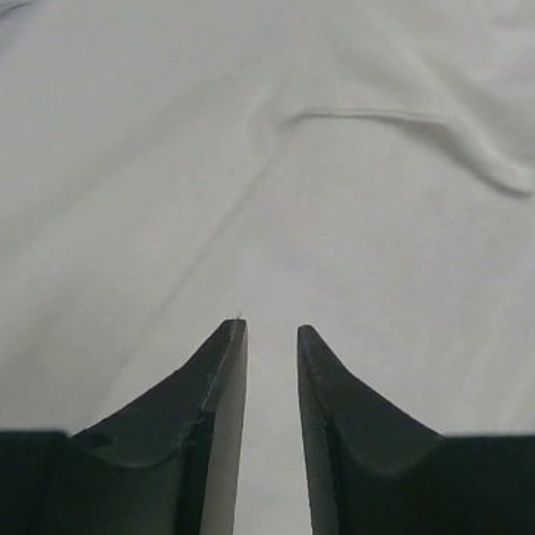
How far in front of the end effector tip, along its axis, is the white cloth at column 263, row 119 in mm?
144
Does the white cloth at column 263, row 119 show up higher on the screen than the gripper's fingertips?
yes
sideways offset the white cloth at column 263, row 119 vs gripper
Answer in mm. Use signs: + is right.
-4
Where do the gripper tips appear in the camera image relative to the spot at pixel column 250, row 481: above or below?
above
